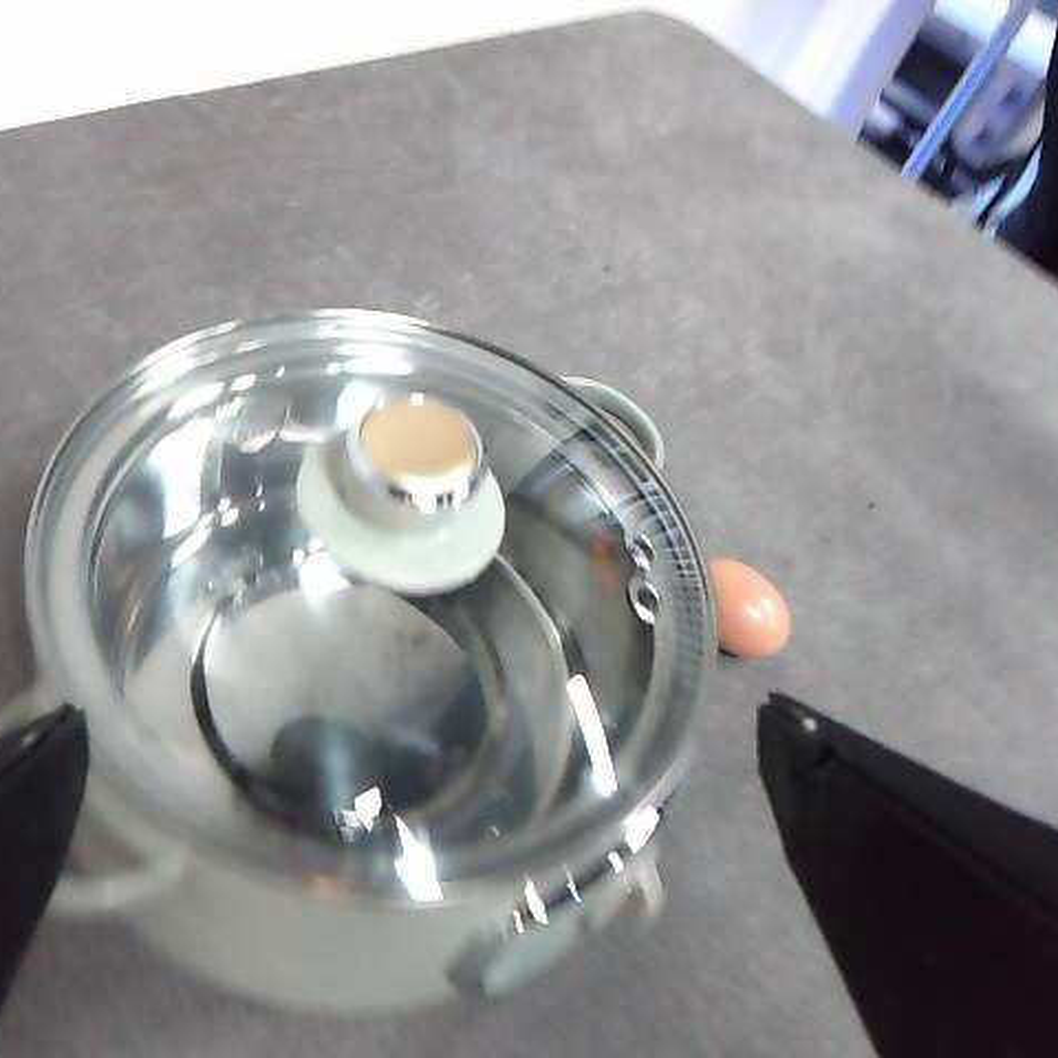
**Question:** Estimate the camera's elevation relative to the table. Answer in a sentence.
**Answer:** It's 42.1 cm up.

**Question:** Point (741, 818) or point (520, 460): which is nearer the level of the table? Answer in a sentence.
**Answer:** Point (741, 818) is lower.

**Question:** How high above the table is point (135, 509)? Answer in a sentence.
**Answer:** It's 11.3 cm up.

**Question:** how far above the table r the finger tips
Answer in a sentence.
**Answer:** The tips are 30.2 cm up.

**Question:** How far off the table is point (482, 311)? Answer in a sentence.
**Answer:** Its height is 0.0 cm.

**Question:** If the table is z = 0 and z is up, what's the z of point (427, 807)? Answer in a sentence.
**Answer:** It's 3.4 cm up.

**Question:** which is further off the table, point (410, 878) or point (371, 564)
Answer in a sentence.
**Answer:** It's point (371, 564).

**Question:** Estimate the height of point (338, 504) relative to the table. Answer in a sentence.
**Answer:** Its height is 17.2 cm.

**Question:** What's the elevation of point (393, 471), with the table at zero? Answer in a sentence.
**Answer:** It's 19.2 cm up.

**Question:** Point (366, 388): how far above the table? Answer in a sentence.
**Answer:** It's 11.9 cm up.

